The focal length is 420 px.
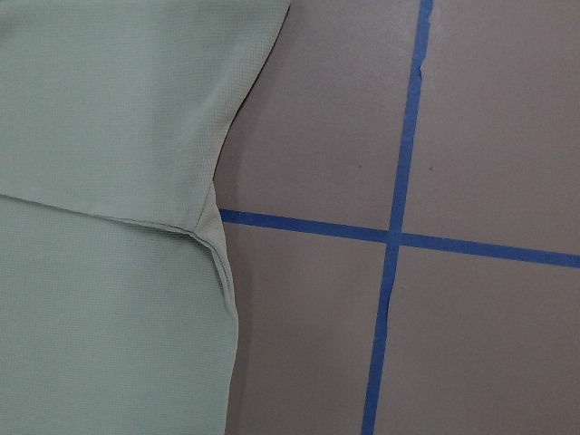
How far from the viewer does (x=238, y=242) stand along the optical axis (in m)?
0.333

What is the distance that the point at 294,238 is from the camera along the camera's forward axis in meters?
0.332

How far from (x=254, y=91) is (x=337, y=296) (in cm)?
17.6

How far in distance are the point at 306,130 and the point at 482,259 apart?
170 millimetres

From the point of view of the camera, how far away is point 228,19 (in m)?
0.335

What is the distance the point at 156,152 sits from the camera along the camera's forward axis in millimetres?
335

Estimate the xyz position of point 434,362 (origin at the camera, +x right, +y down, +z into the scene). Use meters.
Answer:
(0.112, 0.114, 0.326)

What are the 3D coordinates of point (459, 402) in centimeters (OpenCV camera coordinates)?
(13.0, 14.5, 32.5)

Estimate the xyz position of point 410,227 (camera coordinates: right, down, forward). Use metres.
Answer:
(0.093, 0.009, 0.328)

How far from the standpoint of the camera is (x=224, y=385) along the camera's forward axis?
1.089 feet

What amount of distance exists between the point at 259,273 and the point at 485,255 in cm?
17.6

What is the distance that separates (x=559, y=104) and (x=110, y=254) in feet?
1.223

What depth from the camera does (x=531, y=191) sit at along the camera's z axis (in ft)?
1.064

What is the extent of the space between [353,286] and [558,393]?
0.583 feet

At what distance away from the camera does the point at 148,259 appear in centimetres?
33.5

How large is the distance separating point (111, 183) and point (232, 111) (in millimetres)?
112

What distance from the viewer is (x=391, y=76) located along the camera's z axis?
1.081ft

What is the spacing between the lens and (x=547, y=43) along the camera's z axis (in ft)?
1.065
